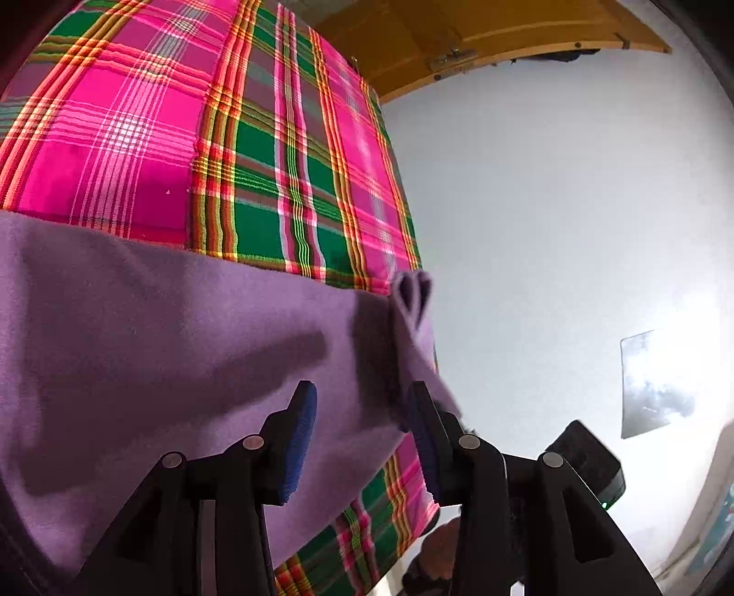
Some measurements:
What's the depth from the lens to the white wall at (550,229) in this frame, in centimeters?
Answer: 75.5 centimeters
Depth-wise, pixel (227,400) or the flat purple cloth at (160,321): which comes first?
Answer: the flat purple cloth at (160,321)
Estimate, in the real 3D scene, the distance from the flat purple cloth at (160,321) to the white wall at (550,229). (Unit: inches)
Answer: 39.2 inches
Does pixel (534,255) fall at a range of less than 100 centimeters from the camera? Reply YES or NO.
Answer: YES
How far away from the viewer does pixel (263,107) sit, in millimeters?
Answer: 172 millimeters
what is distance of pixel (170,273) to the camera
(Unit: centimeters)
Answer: 9.7 centimeters
